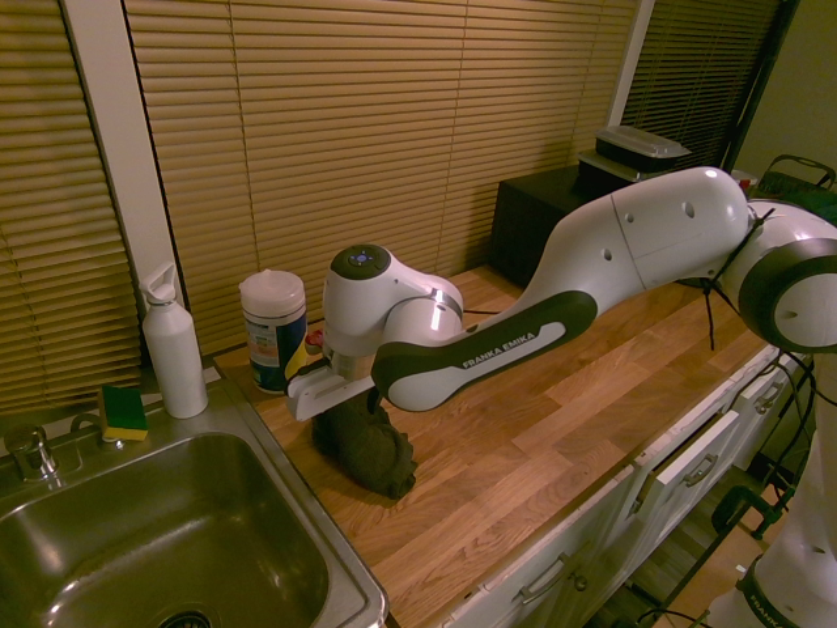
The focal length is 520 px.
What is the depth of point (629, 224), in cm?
50.4
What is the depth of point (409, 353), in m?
0.564
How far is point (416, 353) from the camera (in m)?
0.562
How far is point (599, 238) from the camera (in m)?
0.516
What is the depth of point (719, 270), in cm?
52.3
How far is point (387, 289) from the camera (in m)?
0.614
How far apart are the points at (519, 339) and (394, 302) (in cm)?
17.2
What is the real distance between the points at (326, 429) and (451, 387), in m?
0.311
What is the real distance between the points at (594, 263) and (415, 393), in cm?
23.1
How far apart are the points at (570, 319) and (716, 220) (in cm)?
15.7
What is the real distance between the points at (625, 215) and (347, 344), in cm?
35.8
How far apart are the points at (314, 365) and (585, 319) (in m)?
0.356
